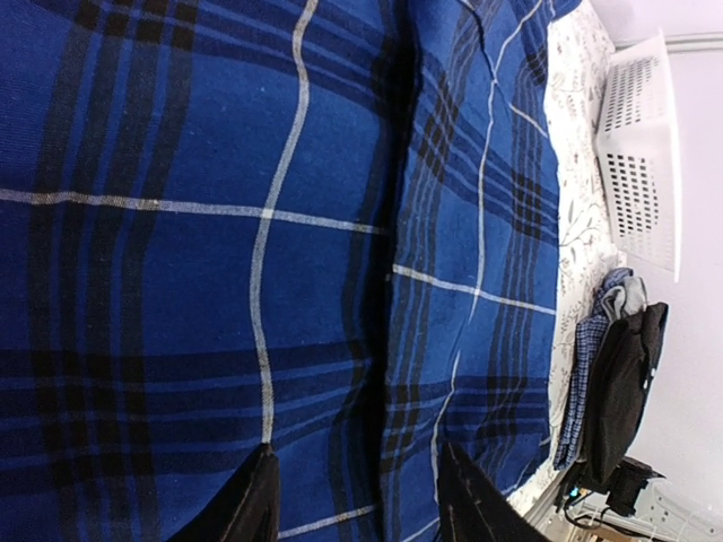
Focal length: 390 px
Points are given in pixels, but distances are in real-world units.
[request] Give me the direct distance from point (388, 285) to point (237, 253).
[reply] 5.9 cm
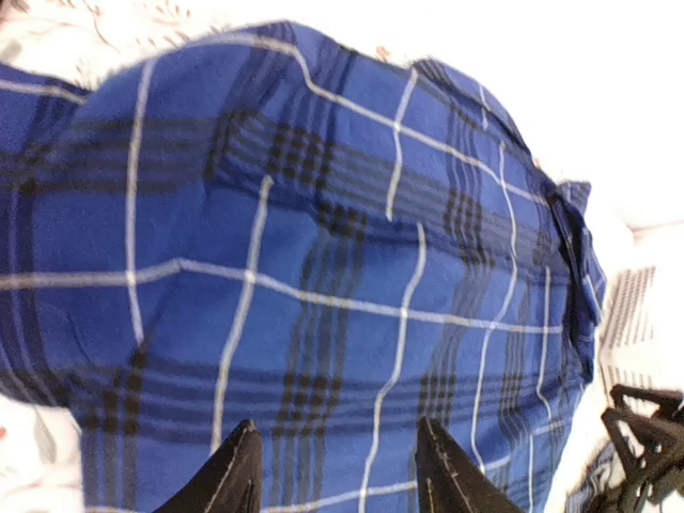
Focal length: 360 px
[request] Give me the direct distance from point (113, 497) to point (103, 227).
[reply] 13.4 cm
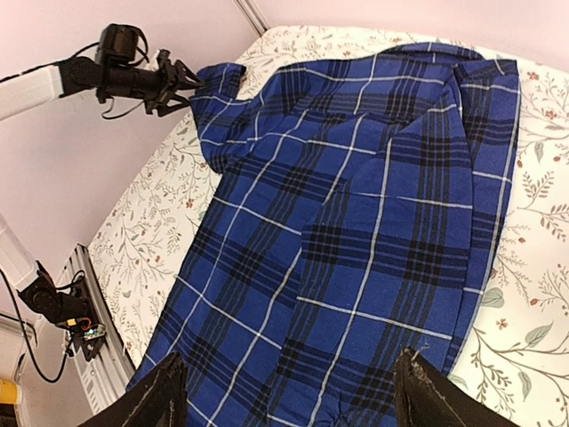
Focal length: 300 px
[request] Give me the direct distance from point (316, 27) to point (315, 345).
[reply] 60.9 cm
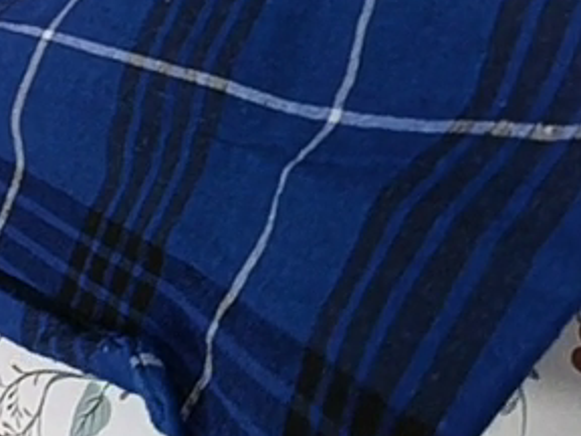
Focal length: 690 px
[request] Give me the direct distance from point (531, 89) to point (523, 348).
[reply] 5.0 cm
